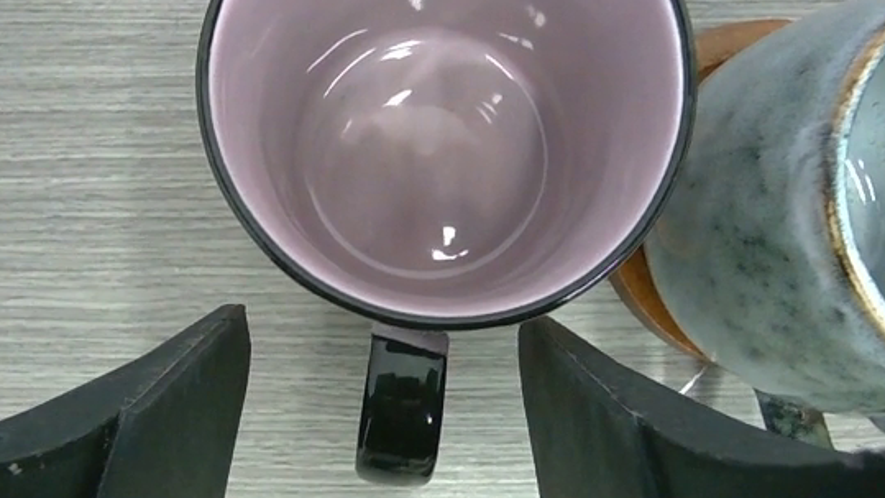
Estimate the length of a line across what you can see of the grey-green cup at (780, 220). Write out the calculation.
Physical size ≈ 8.0 cm
Opposite edges: (780, 30), (780, 395)
Size in the image = 395 - 30 = 365 px
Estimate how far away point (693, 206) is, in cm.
14.2
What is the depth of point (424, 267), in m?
0.168
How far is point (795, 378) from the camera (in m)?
0.134
